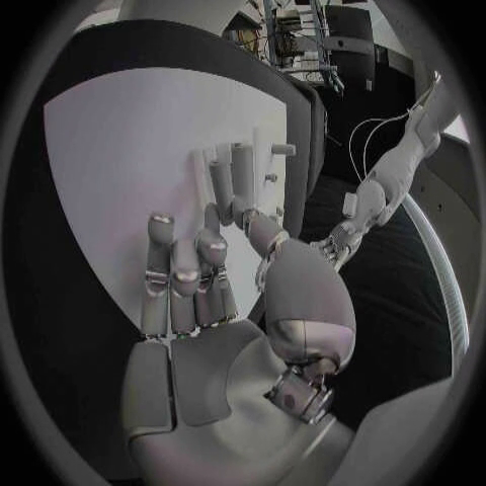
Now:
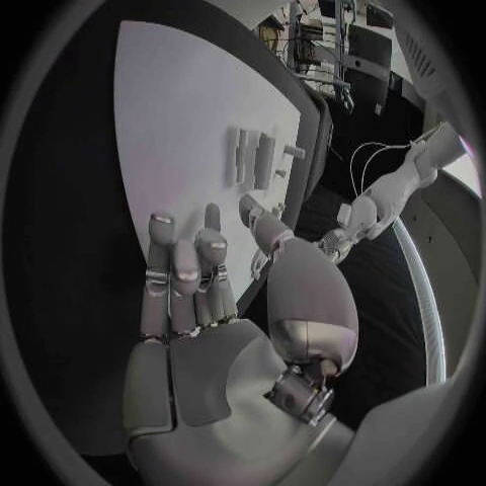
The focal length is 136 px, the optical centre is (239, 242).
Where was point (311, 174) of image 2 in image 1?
[311, 167]
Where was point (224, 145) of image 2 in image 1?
[195, 167]
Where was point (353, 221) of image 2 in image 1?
[361, 209]
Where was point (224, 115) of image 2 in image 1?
[189, 135]
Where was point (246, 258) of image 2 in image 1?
[248, 274]
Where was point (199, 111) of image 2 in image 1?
[158, 141]
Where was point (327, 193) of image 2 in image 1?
[332, 183]
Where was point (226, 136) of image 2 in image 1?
[196, 156]
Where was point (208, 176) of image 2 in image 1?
[182, 206]
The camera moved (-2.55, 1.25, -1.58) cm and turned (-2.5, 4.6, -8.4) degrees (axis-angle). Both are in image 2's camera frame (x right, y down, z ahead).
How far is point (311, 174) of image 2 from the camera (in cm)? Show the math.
In image 1: (311, 167)
Lens distortion: too large to triangulate
Estimated depth ≈ 87.5 cm
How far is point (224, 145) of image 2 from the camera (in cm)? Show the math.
In image 1: (195, 167)
Lens distortion: too large to triangulate
Estimated depth ≈ 12.6 cm
